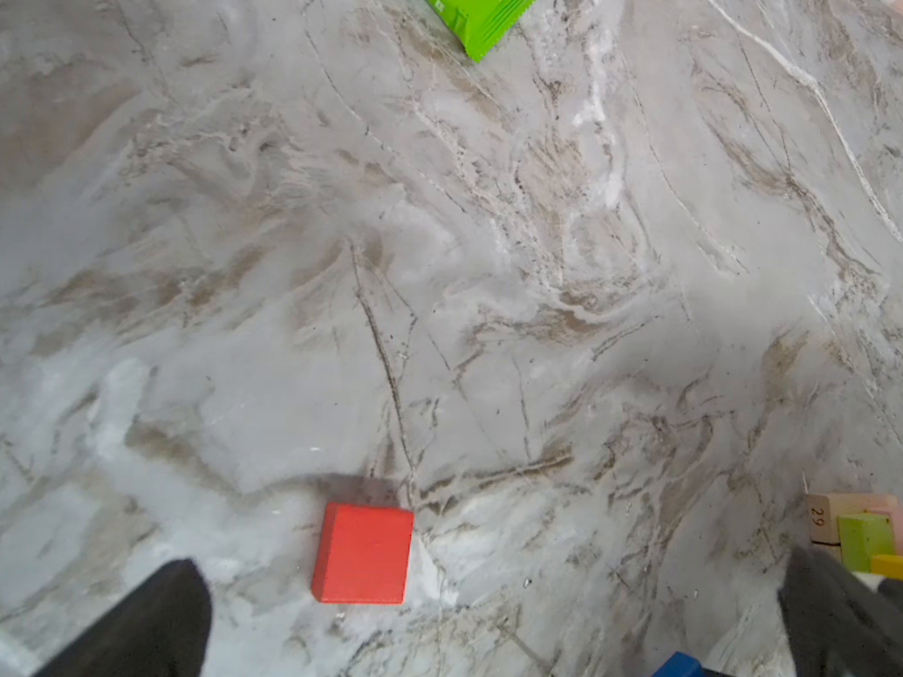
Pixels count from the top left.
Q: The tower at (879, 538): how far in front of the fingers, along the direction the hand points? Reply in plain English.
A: Along the tool axis, the tower at (879, 538) sits beyond the tool tip by 0.173 metres.
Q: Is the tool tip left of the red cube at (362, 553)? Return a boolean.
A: False
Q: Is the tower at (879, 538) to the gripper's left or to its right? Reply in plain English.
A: The tower at (879, 538) lies to the gripper's right.
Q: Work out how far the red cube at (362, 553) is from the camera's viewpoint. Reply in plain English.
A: The depth at the red cube at (362, 553) is 0.211 metres.
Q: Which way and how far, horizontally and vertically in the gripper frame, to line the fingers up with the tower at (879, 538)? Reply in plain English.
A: The in-plane displacement from the gripper axis to the tower at (879, 538) amounts to 0.222 metres to the right and 0.199 metres down.
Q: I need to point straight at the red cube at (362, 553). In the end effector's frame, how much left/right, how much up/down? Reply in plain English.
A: In the end effector's frame, pointing the fingers straight at the red cube at (362, 553) calls for a shift of 0.047 metres to the left and 0.095 metres down.
